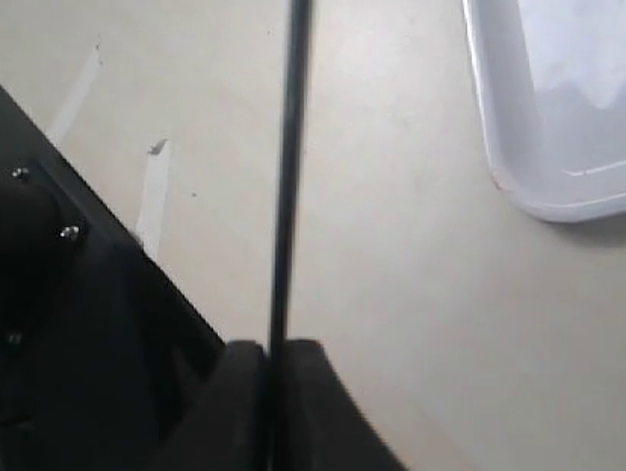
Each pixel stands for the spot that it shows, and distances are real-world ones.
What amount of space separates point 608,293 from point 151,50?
0.954 ft

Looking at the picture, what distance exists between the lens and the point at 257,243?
1.138 ft

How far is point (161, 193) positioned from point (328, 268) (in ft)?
0.41

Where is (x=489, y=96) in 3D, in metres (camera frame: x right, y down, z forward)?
(0.066, -0.052, 0.280)

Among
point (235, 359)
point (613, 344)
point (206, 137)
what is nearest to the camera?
point (235, 359)

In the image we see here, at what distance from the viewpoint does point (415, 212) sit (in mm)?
299

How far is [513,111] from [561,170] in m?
0.03

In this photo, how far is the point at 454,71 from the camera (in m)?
0.30

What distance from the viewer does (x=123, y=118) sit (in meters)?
0.43

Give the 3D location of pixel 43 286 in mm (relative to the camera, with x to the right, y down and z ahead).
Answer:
(-149, 28, 408)

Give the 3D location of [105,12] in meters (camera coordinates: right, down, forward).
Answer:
(-0.134, -0.143, 0.469)

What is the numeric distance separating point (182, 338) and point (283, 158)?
11.4 centimetres

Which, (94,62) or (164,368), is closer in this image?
(164,368)

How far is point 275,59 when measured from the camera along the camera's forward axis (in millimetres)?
364

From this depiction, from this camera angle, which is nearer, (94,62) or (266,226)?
(266,226)

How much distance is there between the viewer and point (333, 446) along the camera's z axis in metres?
0.09

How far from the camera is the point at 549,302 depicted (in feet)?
0.85

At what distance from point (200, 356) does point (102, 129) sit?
0.516 feet

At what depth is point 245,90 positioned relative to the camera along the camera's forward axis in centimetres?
37.3

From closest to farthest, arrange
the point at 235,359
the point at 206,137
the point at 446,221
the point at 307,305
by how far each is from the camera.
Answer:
1. the point at 235,359
2. the point at 446,221
3. the point at 307,305
4. the point at 206,137

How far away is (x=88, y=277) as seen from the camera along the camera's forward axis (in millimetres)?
396

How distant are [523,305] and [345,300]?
0.07 metres

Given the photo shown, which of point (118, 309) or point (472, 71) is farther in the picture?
point (118, 309)
